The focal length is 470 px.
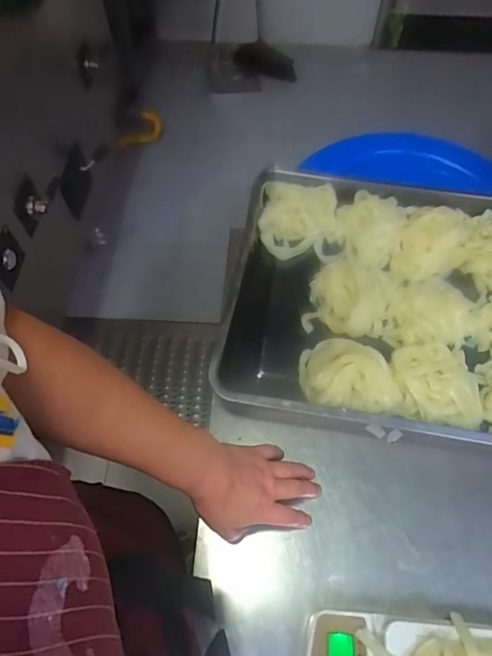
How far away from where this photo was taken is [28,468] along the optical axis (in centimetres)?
20.5

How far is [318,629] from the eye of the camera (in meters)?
0.452

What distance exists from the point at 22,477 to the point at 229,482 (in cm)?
28.1

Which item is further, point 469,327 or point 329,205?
point 329,205

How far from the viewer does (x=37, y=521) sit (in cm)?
20.4

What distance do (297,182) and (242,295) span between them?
20.1 centimetres

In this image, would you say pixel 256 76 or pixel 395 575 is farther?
pixel 256 76

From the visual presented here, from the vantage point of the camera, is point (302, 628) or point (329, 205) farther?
point (329, 205)

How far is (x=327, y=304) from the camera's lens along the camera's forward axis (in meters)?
0.644

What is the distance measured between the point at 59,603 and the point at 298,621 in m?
0.366

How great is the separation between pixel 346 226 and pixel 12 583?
0.616 meters

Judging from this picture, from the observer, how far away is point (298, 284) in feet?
2.233

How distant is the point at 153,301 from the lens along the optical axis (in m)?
1.489

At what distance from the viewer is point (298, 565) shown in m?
0.511

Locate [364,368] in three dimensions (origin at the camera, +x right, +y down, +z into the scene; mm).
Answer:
(142, 48, 562)

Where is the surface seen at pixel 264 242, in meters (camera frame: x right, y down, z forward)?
(0.028, -0.128, 0.706)

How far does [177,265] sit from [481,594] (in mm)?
1214

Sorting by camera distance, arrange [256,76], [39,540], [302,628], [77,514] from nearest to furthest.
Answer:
[39,540] → [77,514] → [302,628] → [256,76]

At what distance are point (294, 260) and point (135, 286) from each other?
0.881 metres

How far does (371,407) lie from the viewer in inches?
22.26

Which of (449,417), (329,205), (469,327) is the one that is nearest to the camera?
(449,417)

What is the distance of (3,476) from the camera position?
0.193 metres

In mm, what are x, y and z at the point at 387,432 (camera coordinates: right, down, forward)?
(171, 126, 571)
